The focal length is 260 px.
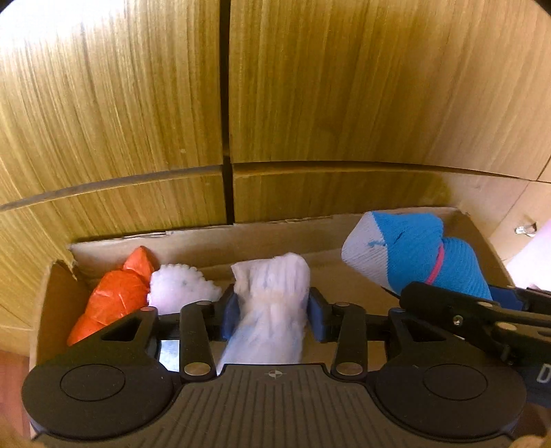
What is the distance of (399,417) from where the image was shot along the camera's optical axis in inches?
1.62

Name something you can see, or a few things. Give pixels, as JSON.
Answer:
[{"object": "open cardboard box", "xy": [207, 241]}]

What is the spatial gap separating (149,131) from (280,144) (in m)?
0.081

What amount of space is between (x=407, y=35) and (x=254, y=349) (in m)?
0.187

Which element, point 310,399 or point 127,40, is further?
point 127,40

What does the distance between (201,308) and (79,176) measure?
0.128 m

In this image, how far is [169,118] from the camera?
0.127m

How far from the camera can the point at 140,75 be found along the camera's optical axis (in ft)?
0.334

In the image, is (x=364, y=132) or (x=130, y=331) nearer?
(x=130, y=331)

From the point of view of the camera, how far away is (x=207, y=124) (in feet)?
0.445

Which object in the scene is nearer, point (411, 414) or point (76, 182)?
point (411, 414)

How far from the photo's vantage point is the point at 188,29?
0.293 ft

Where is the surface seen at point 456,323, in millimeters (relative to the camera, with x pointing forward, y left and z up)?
(76, -71, -34)

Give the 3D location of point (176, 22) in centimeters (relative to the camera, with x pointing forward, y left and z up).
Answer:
(8.5, 4.5, 10.1)

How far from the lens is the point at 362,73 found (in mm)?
122

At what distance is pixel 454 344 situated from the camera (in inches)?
2.42

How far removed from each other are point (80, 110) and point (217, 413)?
157 mm

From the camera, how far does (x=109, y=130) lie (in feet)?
0.393
